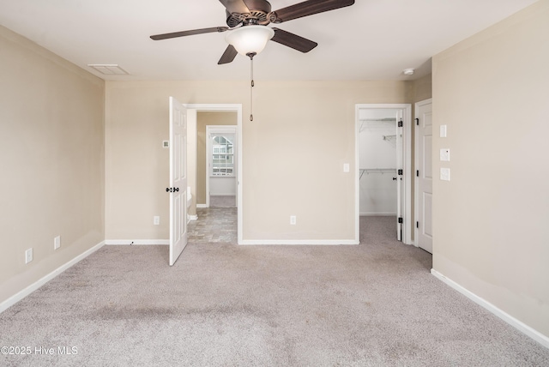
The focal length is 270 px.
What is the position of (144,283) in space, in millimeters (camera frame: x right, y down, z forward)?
(-1267, 974, 2672)

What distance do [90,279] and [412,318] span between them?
2980mm

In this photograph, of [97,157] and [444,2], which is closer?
[444,2]

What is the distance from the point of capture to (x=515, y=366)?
5.27ft

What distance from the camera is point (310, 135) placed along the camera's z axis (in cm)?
386

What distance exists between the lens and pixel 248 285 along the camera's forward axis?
2.64 meters

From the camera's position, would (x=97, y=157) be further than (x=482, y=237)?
Yes

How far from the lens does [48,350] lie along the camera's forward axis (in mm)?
1729

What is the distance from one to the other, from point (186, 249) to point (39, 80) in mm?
2407

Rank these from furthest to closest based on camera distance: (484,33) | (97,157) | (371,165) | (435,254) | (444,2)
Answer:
(371,165) → (97,157) → (435,254) → (484,33) → (444,2)

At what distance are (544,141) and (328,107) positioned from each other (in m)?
2.39

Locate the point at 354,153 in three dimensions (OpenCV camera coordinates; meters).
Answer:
(1.13, -0.43, 3.88)

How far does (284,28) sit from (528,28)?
1765 millimetres

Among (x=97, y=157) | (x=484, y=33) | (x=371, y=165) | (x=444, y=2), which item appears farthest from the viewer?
(x=371, y=165)

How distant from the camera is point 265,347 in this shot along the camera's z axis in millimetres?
1768

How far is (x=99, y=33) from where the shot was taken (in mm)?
2348

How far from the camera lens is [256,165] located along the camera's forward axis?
3.88m

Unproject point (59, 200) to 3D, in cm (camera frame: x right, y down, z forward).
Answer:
(-229, 18, 292)

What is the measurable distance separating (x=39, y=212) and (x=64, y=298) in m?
0.89

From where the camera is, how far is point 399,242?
157 inches

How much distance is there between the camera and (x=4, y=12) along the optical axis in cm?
201

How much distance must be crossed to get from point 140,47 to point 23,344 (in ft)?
8.32

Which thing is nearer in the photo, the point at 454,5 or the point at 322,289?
the point at 454,5
